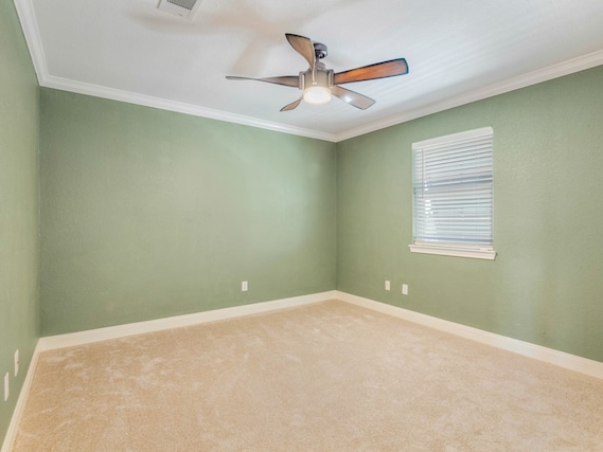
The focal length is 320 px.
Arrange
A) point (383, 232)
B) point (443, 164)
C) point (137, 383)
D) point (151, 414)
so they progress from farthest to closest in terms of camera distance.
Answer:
1. point (383, 232)
2. point (443, 164)
3. point (137, 383)
4. point (151, 414)

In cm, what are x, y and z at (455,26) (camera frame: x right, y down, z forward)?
(103, -133, 209)

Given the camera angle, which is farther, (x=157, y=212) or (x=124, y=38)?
(x=157, y=212)

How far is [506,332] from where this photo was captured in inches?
116

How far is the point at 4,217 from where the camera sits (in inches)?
67.5

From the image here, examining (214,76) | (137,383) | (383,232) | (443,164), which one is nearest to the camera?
(137,383)

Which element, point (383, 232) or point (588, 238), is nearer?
point (588, 238)

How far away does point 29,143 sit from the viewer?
8.07 feet

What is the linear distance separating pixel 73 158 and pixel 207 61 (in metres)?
1.64

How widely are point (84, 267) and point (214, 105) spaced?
215cm

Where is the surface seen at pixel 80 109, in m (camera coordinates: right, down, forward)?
(-2.13, -1.12, 3.15)

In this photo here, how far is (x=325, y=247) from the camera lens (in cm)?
483

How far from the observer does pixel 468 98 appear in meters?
3.21

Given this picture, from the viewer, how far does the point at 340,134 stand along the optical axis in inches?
188

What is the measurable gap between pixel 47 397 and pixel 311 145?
12.7 feet

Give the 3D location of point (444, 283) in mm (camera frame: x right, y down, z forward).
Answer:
(1577, 629, 3462)

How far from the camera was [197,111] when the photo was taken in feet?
12.2

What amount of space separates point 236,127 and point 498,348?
3750 millimetres

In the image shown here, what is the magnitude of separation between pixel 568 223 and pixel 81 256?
4388 millimetres

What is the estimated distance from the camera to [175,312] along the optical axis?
11.9 feet

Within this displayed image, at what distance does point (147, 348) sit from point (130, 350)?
5.5 inches

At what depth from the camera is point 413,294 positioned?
3774mm

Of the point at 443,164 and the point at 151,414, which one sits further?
the point at 443,164
